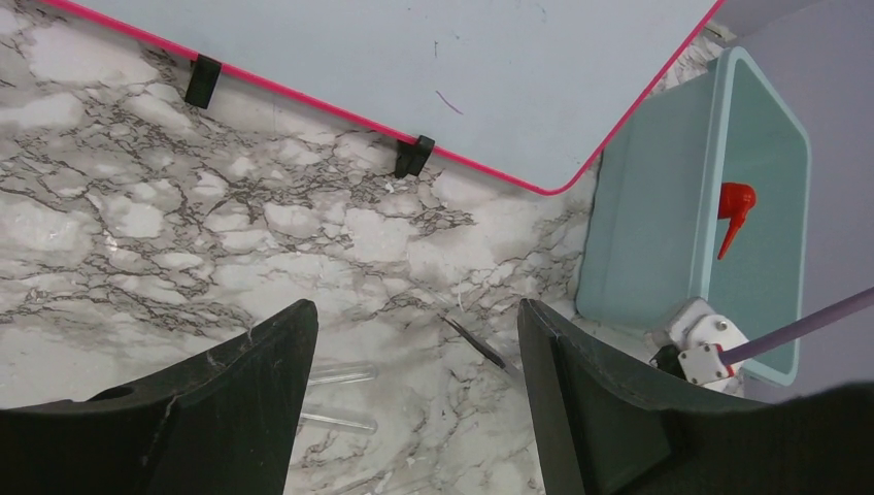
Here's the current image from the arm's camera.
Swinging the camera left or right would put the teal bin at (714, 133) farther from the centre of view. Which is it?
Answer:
Left.
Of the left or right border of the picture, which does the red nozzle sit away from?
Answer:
Left.
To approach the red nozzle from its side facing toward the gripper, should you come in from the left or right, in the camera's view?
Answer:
Left.
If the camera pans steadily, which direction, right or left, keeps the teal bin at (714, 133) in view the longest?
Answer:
Right.
